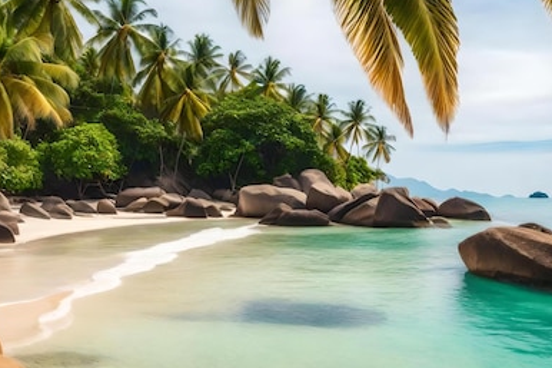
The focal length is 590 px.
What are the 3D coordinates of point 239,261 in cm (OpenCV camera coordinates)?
(-84, 175, 1360)

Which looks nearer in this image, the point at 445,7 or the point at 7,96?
the point at 445,7

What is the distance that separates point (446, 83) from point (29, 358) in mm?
4334

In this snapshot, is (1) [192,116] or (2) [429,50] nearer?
(2) [429,50]

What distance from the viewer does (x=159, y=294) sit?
9.16 metres

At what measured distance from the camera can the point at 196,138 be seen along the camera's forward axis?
37.8 metres

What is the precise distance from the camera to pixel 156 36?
3789 centimetres

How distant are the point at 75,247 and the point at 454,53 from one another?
41.2 feet

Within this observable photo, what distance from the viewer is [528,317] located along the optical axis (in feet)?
29.7

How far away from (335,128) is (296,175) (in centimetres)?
1690

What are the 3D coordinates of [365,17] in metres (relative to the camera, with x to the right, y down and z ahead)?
(0.59, -1.09, 3.79)

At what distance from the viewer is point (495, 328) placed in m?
8.33

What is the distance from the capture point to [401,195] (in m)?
25.9

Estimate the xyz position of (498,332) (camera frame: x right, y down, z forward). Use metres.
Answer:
(3.00, 2.00, 8.11)

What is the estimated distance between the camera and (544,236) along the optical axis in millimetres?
10967

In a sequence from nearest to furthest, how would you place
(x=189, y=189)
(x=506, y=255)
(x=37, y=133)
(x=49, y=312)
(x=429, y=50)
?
(x=429, y=50) → (x=49, y=312) → (x=506, y=255) → (x=37, y=133) → (x=189, y=189)

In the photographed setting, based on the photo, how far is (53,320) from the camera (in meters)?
6.91

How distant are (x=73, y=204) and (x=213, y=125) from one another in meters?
13.4

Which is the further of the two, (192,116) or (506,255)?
(192,116)

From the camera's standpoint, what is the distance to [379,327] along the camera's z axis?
7.95 metres

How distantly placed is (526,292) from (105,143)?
25443mm

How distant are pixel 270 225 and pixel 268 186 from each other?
4.70 meters

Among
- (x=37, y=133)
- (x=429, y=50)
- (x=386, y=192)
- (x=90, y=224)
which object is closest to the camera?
(x=429, y=50)
